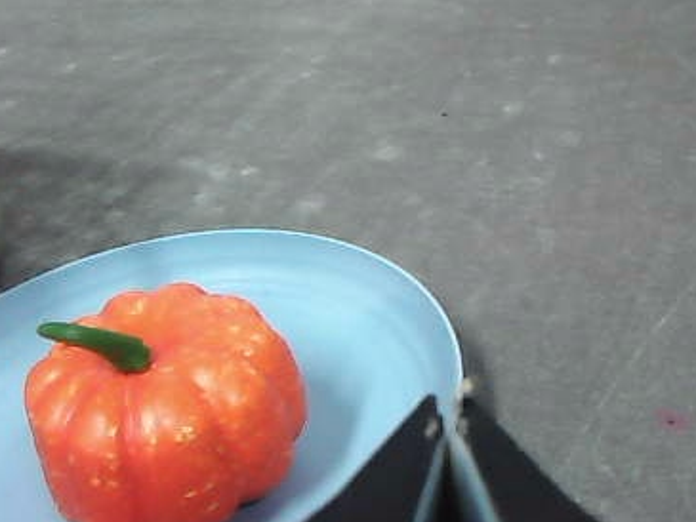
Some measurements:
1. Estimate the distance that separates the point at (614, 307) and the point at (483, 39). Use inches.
~12.7 in
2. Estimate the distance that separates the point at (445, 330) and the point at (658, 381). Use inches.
~3.1 in
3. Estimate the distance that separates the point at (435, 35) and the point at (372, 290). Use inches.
~13.2 in
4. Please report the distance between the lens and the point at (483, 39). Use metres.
~0.607 m
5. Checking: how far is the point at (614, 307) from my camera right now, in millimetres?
~338 mm
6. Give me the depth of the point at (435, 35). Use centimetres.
~62.5 cm
